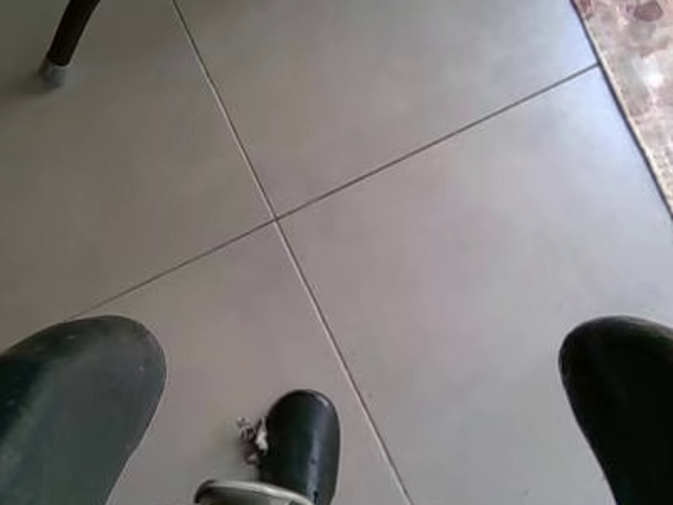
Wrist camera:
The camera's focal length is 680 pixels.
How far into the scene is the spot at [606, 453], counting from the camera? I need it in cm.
Depth: 9.3 cm.
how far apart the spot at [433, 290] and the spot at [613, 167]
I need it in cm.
Best guess: 21.0 cm.
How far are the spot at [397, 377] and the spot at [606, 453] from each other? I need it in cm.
Just about 57.1 cm.
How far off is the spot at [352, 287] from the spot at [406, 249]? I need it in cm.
The distance is about 6.3 cm.
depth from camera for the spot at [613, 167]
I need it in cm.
Approximately 67.1 cm.
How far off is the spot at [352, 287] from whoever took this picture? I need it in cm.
About 66.3 cm from the camera.
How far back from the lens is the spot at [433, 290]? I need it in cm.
The camera is 66.2 cm from the spot at [433, 290].
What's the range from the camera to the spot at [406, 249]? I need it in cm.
66.5 cm, roughly.
